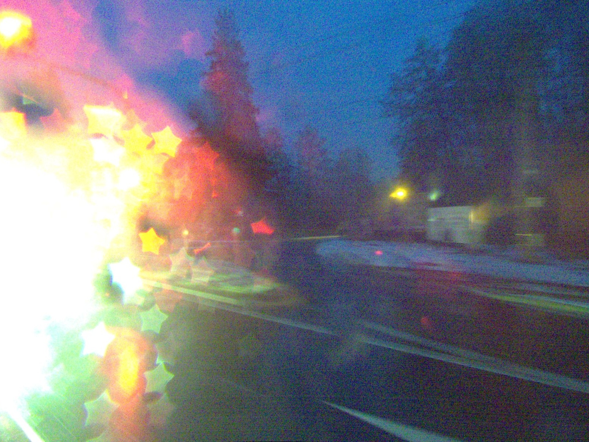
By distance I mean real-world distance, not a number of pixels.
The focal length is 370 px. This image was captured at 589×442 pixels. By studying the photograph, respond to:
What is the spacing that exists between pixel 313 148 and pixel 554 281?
6370cm

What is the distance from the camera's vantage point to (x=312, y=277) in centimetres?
1084

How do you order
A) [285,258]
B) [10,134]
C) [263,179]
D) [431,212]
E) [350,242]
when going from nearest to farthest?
[285,258], [431,212], [350,242], [263,179], [10,134]

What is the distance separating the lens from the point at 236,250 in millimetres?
22271

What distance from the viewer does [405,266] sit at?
1270cm

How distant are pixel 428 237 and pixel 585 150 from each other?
24.6ft

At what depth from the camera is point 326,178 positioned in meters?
70.2

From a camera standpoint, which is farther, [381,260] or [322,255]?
[322,255]

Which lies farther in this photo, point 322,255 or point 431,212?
point 431,212

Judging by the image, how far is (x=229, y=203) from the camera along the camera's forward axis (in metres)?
37.5

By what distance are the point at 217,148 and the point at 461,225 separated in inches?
1213

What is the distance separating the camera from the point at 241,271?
10.7 m

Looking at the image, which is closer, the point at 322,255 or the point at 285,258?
the point at 285,258

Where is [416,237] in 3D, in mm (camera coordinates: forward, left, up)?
(21263, -6942, -906)

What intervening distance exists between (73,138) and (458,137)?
71.1m

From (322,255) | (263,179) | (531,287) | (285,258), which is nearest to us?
(531,287)

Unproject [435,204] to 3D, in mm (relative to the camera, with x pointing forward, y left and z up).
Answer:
(18396, -6932, 772)

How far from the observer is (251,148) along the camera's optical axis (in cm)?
3877

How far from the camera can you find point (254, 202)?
38.0 m

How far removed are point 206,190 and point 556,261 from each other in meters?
31.1

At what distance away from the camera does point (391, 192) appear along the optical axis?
56985 mm

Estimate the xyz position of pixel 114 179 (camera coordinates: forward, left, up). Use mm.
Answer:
(41542, 20763, 4588)

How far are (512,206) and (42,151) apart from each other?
64624mm
